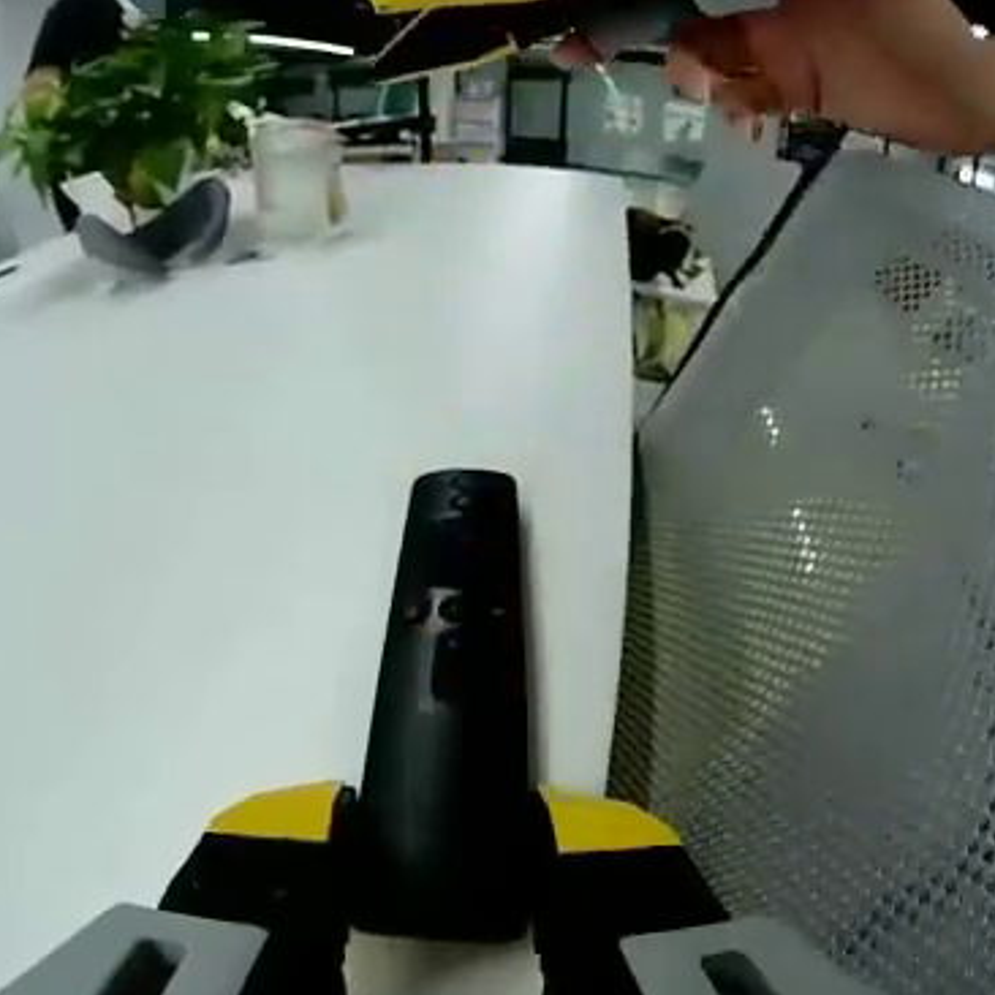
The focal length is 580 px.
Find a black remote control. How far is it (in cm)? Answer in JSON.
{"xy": [439, 835], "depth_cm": 9.9}
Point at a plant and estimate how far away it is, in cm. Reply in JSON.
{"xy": [156, 112], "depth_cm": 44.0}
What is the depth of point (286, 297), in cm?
41.4
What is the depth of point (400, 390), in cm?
28.7
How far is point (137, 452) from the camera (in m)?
0.245
